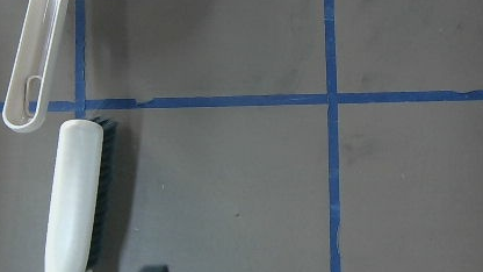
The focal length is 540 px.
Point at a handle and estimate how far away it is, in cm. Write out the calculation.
Location: (31, 73)
Edge pixels: (17, 55), (55, 63)
Size in the image = sqrt((55 - 17)^2 + (63 - 55)^2) = 39 px
Actual size ≈ 3.2 cm
Depth = focal length * actual size / size in the image = 540 * 3.2 / 39 = 44.3 cm
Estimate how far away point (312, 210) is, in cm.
51.1
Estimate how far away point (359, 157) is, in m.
0.513
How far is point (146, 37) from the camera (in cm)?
52.2
